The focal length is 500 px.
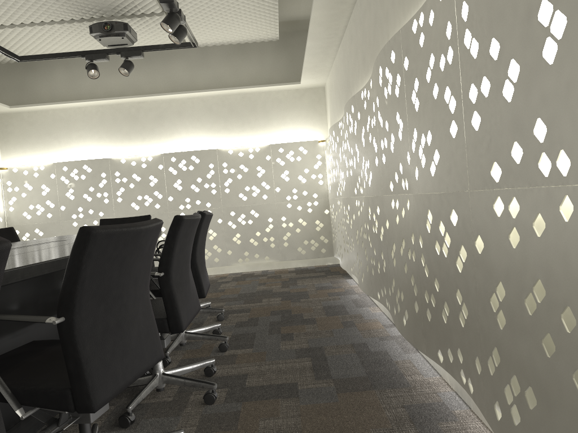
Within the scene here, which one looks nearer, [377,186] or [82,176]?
[377,186]

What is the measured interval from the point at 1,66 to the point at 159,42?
1978 mm

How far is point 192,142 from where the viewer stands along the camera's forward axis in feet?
18.6

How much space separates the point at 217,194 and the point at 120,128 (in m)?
1.35

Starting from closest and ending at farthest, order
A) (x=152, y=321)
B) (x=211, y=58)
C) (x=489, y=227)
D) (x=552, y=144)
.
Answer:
(x=552, y=144) → (x=489, y=227) → (x=152, y=321) → (x=211, y=58)

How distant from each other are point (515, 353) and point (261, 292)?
10.7 ft

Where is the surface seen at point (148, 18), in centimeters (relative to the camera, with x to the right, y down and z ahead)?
(-125, -176, 444)

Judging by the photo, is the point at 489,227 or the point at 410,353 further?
the point at 410,353

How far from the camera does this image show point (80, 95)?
5629 mm

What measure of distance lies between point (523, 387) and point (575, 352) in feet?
0.81

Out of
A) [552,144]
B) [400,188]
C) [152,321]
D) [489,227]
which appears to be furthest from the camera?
[400,188]

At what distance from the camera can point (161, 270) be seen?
1881 millimetres

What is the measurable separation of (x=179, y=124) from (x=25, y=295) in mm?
4026

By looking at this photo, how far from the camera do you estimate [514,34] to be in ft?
3.48

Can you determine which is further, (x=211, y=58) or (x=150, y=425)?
(x=211, y=58)

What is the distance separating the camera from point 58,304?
3.90ft

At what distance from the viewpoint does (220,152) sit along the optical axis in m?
5.53

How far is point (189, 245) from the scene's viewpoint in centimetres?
205

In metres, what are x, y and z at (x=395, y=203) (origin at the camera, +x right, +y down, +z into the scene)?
(0.51, -0.06, 2.39)

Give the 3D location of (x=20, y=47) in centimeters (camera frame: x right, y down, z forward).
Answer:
(-263, -166, 490)

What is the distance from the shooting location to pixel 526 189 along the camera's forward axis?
1.11 meters

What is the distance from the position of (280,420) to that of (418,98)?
1.25 metres

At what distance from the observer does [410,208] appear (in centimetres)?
209
